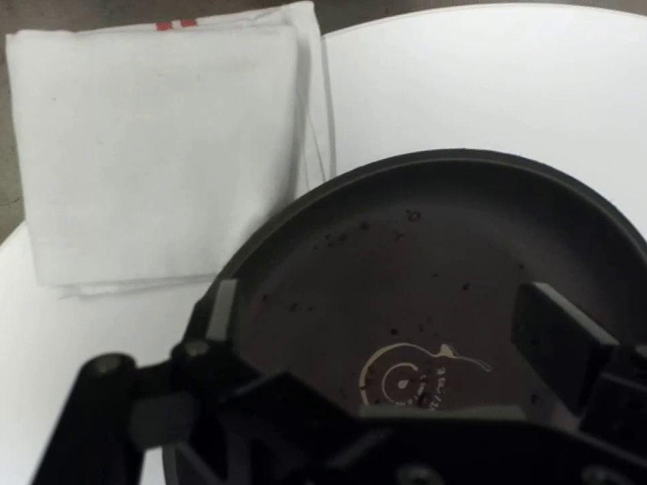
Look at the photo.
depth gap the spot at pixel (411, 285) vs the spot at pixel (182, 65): 5.6 cm
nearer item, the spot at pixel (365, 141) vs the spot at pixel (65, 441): the spot at pixel (65, 441)
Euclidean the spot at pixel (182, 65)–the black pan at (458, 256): 20.6 cm
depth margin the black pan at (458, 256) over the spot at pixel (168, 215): 5.0 cm
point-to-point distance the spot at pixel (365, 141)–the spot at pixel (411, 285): 9.7 cm
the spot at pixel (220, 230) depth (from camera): 28.5 cm
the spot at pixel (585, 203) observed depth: 28.6 cm
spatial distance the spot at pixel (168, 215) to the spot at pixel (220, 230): 3.1 cm
